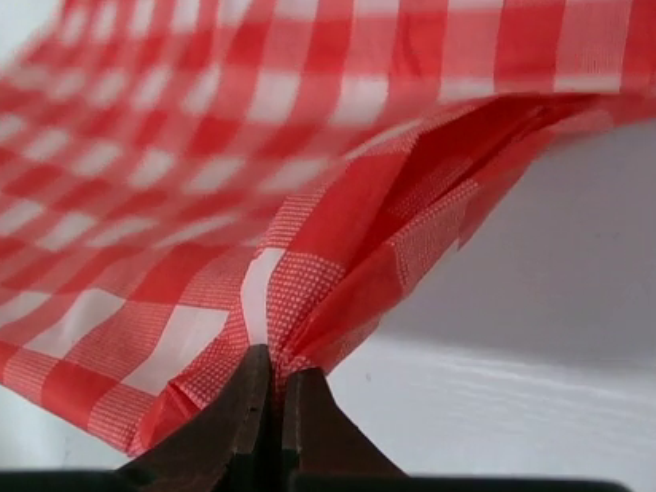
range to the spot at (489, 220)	29.9 cm
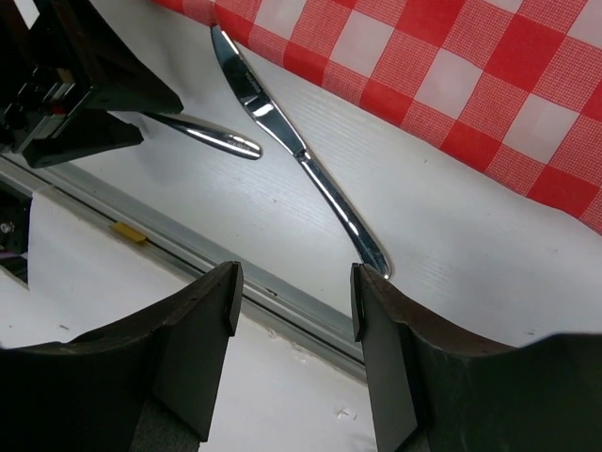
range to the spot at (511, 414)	4.2 cm
